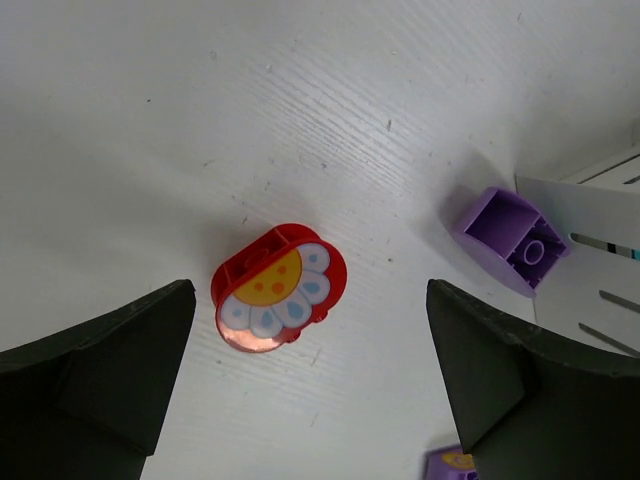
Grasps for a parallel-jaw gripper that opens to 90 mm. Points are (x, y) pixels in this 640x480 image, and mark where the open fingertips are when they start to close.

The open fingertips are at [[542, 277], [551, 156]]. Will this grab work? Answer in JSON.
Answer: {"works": false, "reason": "slips"}

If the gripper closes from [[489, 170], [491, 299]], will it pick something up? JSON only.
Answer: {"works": true}

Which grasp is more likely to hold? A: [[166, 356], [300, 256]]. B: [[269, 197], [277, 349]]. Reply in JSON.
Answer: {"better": "B", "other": "finger_hits_object"}

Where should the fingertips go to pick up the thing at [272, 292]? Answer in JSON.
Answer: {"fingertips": [[257, 357], [292, 190]]}

